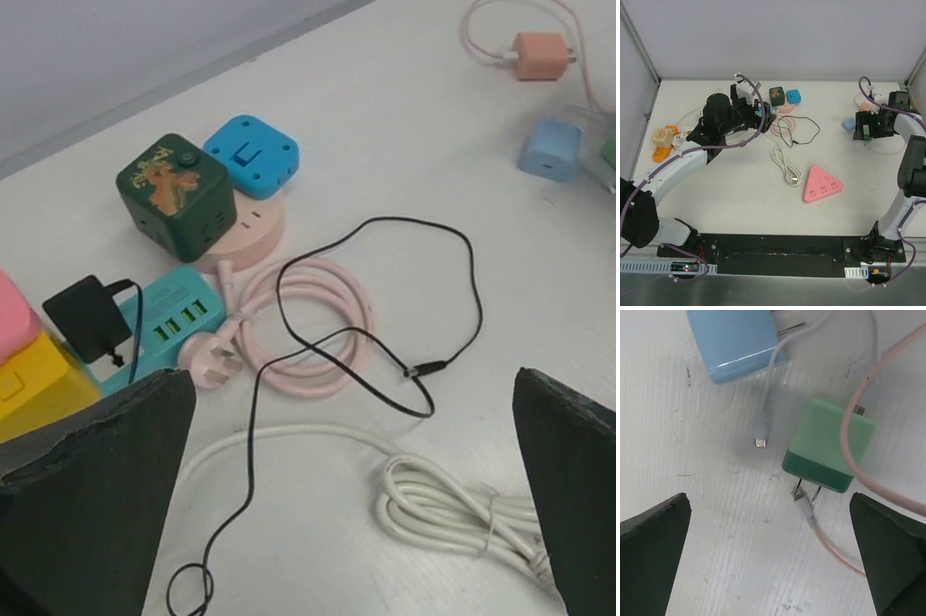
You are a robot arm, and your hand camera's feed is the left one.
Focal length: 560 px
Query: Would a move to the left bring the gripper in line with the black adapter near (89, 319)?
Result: Yes.
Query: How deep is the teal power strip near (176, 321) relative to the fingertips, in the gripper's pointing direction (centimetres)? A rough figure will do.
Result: Roughly 15 cm.
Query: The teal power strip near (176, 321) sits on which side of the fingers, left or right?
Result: Left.
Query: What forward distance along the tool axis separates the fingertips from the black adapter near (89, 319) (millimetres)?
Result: Roughly 124 mm.
